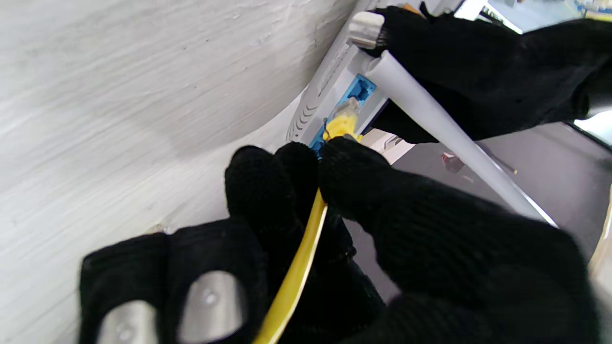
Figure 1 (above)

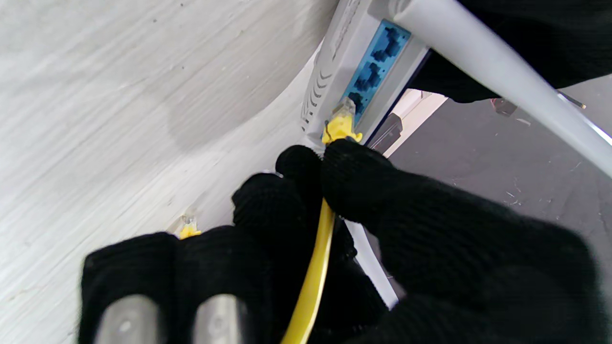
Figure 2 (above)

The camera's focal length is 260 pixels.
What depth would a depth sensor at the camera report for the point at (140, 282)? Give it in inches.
2.5 inches
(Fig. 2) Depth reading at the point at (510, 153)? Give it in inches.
20.4 inches
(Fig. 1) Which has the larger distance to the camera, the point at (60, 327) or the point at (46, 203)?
The point at (60, 327)
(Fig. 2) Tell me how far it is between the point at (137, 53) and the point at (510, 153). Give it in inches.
25.0 inches
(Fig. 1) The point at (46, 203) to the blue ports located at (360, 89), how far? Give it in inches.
7.4 inches
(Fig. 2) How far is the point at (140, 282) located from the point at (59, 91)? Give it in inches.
3.5 inches
